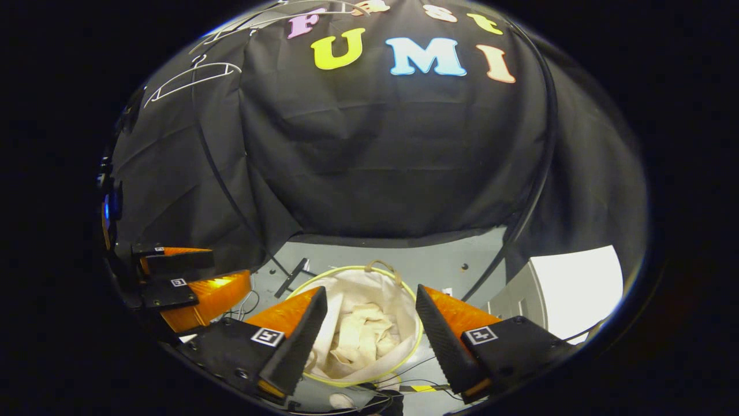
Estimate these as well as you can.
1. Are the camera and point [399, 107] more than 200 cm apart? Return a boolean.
false
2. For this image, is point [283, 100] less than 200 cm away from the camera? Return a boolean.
true
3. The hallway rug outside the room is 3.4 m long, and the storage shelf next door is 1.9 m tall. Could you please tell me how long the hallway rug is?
The hallway rug is 3.4 m long.
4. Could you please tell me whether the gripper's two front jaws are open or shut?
The gripper's two front jaws are open, with a wide gap between them.
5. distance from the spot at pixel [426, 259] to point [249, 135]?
around 130.1 cm
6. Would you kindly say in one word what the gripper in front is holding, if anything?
Nothing
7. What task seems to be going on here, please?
The gripper seems to be reaching towards a round basket with cream fabric in it, perhaps to pick up or put in some cloth.
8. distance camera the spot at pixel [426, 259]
around 99.6 cm
